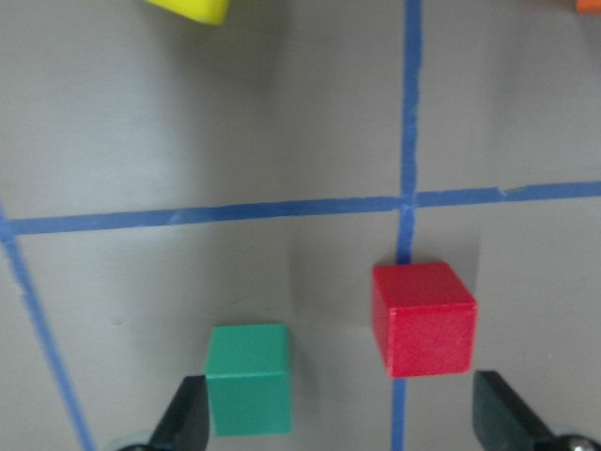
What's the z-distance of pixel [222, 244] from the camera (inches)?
Close to 10.5 in.

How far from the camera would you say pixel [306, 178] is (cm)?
I'd say 25.2 cm.

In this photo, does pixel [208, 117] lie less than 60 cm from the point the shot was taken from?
Yes.

